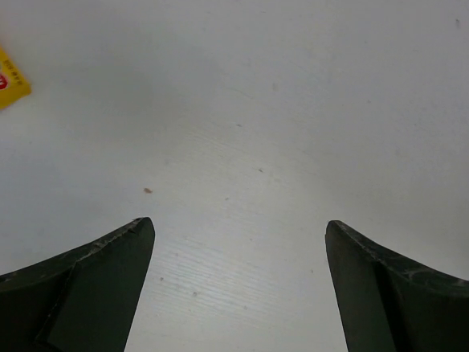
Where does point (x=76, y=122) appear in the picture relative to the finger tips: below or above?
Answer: above
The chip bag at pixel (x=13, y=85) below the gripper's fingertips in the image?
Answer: no
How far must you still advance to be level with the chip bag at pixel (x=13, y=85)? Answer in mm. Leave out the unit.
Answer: 115
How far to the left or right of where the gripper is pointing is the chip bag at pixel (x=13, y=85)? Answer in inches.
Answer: left by 6.4
